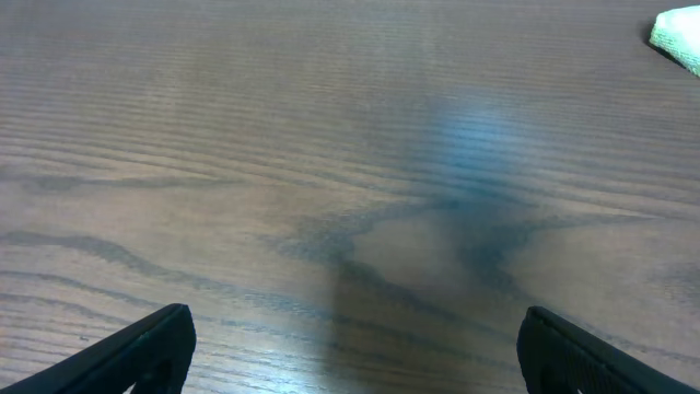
How far away from the viewer does point (233, 251) sit?
(A) 8.1cm (B) 13.2cm (C) 21.5cm (D) 4.9cm
Answer: C
From the viewpoint of this shot, is point (236, 263) under 34cm away?
(A) No (B) Yes
Answer: B
Any idea how far point (59, 250) is from point (680, 43)?
(A) 20.1cm (B) 43.1cm (C) 198.3cm (D) 92.4cm
Answer: B
Hey, which is nearer the camera, point (393, 15) or point (59, 250)?
(A) point (59, 250) (B) point (393, 15)
Answer: A
Determine the distance from point (393, 15) to point (233, 251).
(A) 21.4cm (B) 44.1cm
Answer: A
From the camera, how far is point (680, 43)?
(A) 23.8cm (B) 13.1cm (C) 7.2cm (D) 43.3cm
Answer: A
How far is it from point (321, 321) over to point (236, 263)?
(A) 14.7cm (B) 6.1cm (C) 9.5cm (D) 4.0cm
Answer: B
What's the depth to point (321, 321)?
(A) 19.5cm (B) 29.9cm (C) 8.3cm (D) 12.7cm
Answer: A
